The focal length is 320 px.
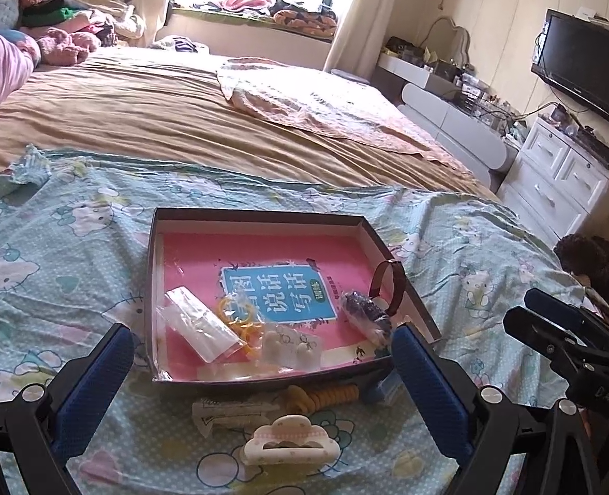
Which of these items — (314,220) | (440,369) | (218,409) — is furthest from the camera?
(314,220)

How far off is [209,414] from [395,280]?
23.5cm

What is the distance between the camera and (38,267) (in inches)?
10.62

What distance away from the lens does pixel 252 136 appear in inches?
26.88

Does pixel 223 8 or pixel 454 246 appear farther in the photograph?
pixel 223 8

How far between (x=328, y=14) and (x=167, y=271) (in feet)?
9.586

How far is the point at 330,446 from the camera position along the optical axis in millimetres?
217

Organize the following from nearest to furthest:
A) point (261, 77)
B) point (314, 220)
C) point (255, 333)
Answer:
point (255, 333) → point (314, 220) → point (261, 77)

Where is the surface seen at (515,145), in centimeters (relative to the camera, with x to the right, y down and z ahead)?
(120.4, -55.2, 143.8)

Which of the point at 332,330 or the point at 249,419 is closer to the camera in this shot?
the point at 249,419

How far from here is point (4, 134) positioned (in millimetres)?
434

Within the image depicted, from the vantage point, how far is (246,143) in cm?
63.8

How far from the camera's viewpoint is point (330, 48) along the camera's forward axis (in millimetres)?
2467

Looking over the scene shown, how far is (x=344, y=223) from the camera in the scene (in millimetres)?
472

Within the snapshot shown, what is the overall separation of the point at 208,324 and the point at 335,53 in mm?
2805

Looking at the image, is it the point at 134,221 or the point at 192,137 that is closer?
the point at 134,221

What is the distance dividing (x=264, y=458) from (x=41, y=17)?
217.7 centimetres

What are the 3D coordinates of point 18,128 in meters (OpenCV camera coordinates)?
(-0.635, -0.274, 0.463)

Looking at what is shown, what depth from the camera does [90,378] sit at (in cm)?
7.0

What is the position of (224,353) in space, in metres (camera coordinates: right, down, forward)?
(-0.069, 0.094, 0.265)

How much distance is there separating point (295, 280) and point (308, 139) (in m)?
0.452

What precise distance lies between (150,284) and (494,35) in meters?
2.678

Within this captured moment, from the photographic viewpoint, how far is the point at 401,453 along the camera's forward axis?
0.809ft
